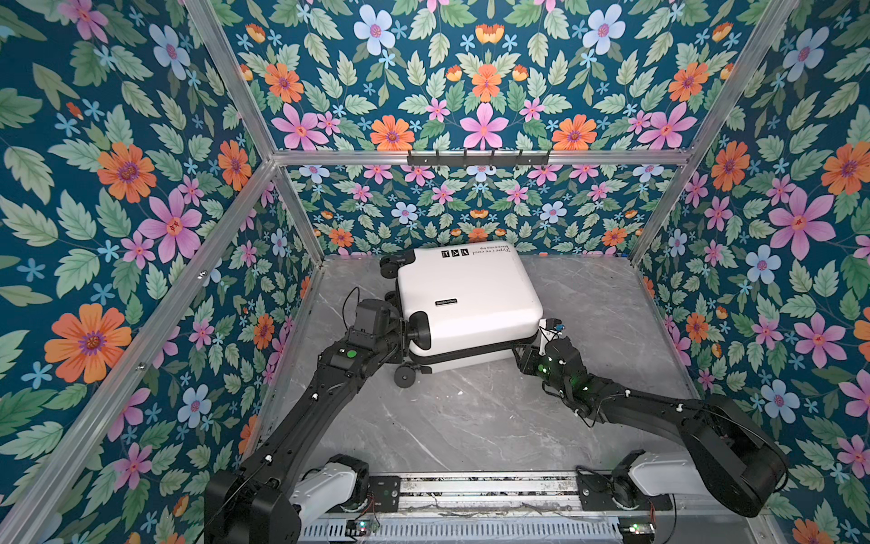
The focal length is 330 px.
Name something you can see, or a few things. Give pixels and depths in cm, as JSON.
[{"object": "black hook rail", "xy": [437, 160], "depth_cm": 93.3}, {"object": "aluminium base rail", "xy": [450, 493], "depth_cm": 76.1}]
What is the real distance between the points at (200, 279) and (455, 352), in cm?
56.6
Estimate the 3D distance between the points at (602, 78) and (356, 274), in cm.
92.2
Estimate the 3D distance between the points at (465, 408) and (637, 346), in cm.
55.1
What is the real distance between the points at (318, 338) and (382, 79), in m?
0.735
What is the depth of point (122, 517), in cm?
55.5
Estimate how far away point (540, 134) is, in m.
0.914
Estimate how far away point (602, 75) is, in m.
0.793
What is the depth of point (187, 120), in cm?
67.9
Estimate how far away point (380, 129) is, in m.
0.894
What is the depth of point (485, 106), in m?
0.851
